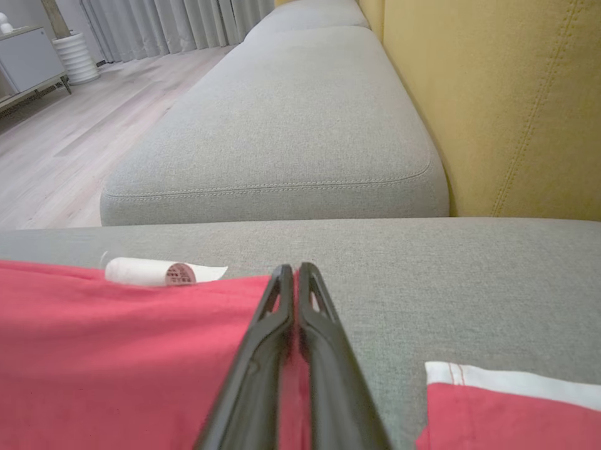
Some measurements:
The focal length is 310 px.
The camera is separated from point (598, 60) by 27 centimetres.
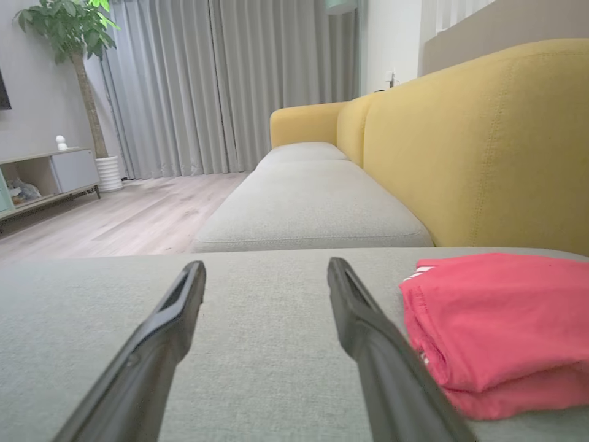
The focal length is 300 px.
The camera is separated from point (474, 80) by 62 centimetres.
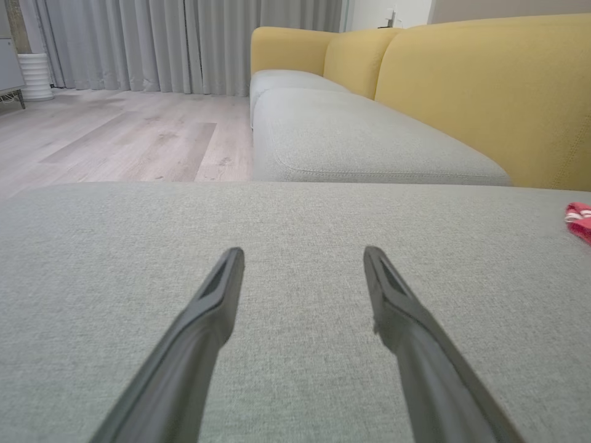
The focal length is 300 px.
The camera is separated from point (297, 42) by 248 centimetres.
